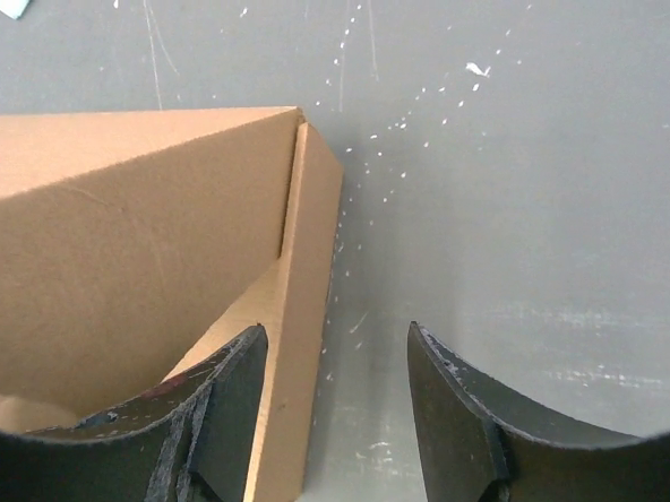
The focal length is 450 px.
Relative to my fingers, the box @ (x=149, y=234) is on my left.
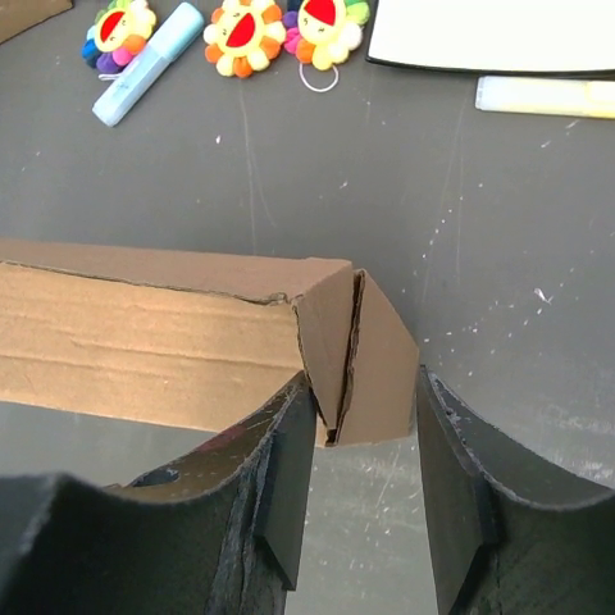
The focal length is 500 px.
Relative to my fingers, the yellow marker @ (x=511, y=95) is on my right.
